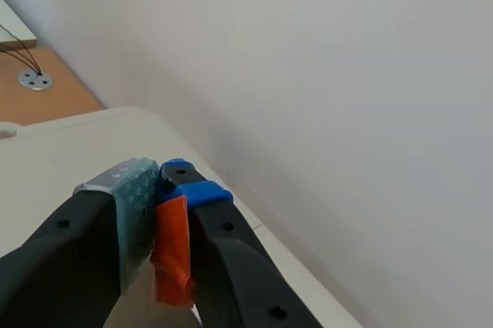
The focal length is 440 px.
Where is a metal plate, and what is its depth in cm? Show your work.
Location: (37, 82)
Edges: (19, 80), (51, 80)
Span in pixels = 51 − 19 = 32 px
Real span ≈ 6.8 cm
Distance = focal length × real span ÷ span in pixels = 440 × 6.8 ÷ 32 = 93.5 cm
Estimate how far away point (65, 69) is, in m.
1.040
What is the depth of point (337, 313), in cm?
52.3
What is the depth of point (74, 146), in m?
0.562
